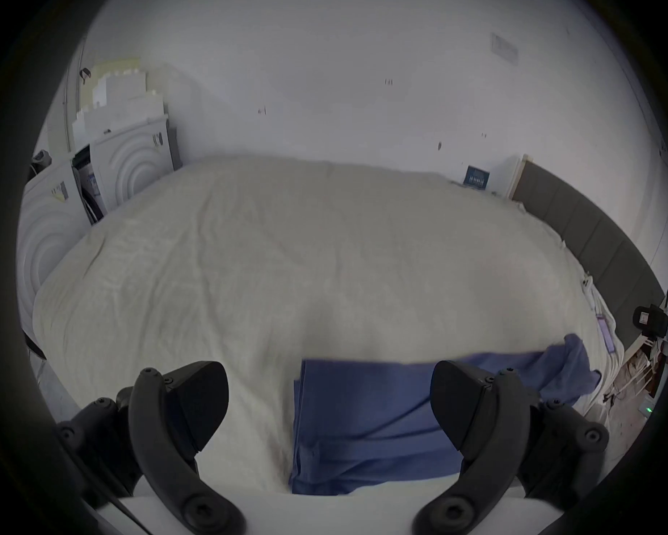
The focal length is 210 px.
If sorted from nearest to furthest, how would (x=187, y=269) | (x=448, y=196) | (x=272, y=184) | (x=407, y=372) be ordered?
(x=407, y=372), (x=187, y=269), (x=272, y=184), (x=448, y=196)

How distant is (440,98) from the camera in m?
0.727

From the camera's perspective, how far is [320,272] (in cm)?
34.9

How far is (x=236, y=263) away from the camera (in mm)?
345

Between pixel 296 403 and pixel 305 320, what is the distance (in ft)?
0.380

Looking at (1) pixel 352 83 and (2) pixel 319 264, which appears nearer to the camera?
(2) pixel 319 264

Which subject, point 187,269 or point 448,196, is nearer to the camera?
point 187,269

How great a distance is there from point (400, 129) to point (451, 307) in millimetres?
974

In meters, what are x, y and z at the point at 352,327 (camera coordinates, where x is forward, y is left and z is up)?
(0.280, -0.027, -0.084)

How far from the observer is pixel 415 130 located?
2.853ft

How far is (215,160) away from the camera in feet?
2.903

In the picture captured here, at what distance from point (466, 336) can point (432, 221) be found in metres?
0.355

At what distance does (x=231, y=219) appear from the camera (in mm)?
447

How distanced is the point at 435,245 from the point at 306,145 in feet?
2.895

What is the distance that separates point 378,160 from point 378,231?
2.460 feet

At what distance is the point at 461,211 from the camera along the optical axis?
624mm

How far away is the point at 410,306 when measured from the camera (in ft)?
1.032

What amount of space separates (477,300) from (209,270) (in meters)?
0.507

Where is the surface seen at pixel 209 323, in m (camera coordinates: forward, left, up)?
(0.254, 0.179, -0.081)

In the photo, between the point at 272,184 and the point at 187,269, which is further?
the point at 272,184

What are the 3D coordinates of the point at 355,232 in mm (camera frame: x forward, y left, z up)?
(443, -48, 77)

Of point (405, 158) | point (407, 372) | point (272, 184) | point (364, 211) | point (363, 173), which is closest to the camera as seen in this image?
point (407, 372)

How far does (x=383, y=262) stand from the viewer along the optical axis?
1.252 ft
